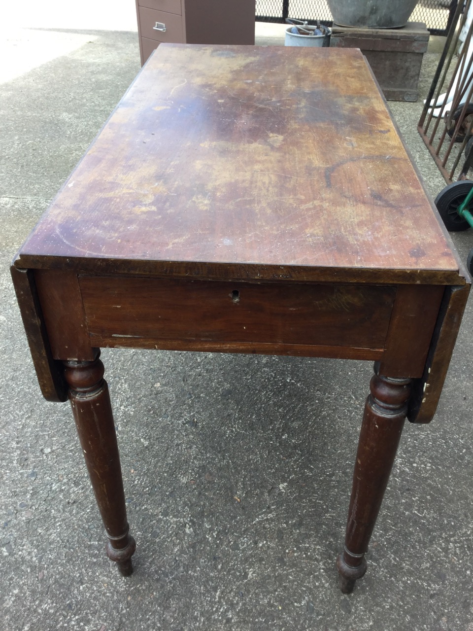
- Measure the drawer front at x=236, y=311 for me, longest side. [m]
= 0.48
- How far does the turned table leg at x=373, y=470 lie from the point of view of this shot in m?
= 1.40
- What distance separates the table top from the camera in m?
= 1.42
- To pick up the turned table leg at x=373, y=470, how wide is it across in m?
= 0.06
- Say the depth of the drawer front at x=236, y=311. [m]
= 1.32
